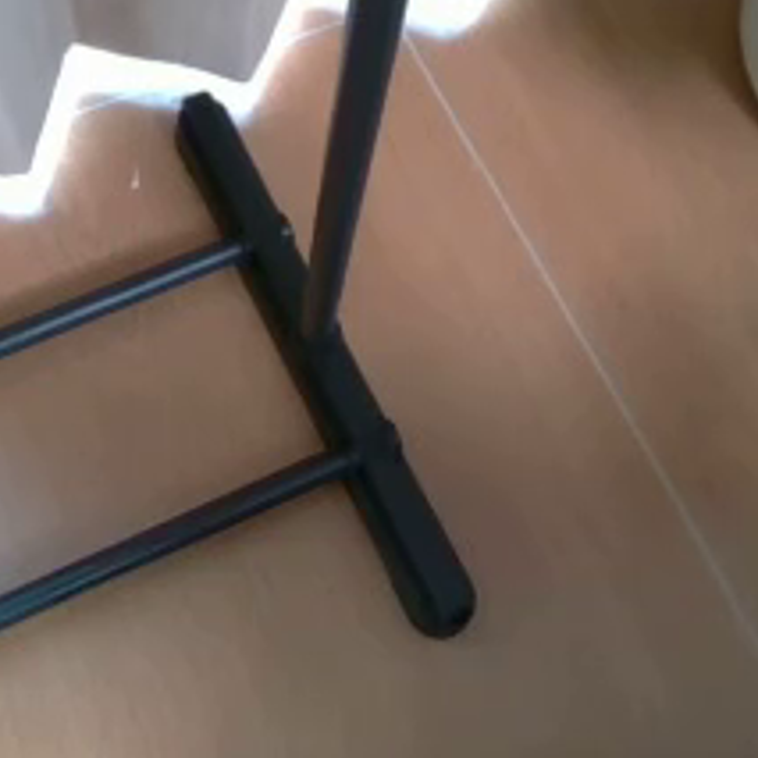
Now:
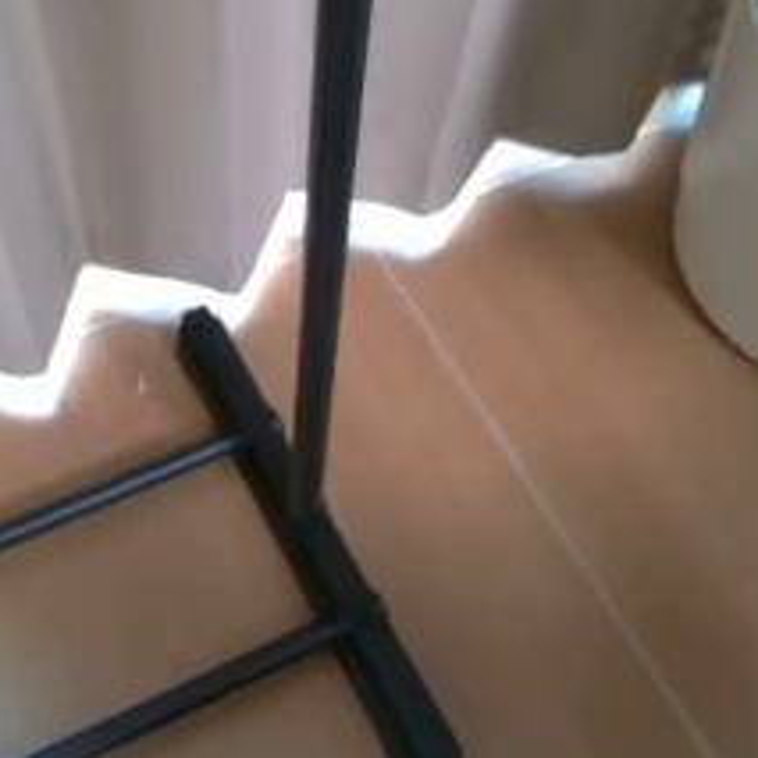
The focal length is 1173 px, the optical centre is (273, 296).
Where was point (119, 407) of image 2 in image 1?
[111, 205]
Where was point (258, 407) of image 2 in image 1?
[265, 210]
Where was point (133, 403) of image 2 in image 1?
[126, 201]
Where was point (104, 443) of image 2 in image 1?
[95, 245]
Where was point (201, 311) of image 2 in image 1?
[203, 97]
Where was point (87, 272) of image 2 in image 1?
[74, 53]
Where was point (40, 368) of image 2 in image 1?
[24, 166]
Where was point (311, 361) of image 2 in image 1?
[337, 191]
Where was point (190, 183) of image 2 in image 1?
out of view
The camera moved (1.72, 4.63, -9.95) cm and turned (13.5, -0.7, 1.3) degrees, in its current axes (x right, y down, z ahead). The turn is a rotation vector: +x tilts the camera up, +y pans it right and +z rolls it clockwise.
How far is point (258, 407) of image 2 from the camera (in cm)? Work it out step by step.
Same point in image 1: (265, 210)
Lens distortion: small
Without the rotation = (265, 210) rotated by (-13.5, 0.7, -1.3) degrees = (281, 488)
Shift in y = 488 - 407 = 81 px
Pixels from centre = 488 - 296 = 192 px
Depth = (focal length * move down - pixels from centre * move ahead) / shift = (1173 * 4.63 - 192 * (-9.95)) / 81 = (5430.99 - (-1910.4)) / 81 = 7341.39 / 81 = 90.6 cm
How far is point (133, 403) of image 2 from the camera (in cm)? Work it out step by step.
Same point in image 1: (126, 201)
Lens distortion: small
Without the rotation = (126, 201) rotated by (-13.5, 0.7, -1.3) degrees = (140, 482)
Shift in y = 482 - 403 = 79 px
Pixels from centre = 482 - 296 = 186 px
Depth = (focal length * move down - pixels from centre * move ahead) / shift = (1173 * 4.63 - 186 * (-9.95)) / 79 = (5430.99 - (-1850.7)) / 79 = 7281.69 / 79 = 92.2 cm
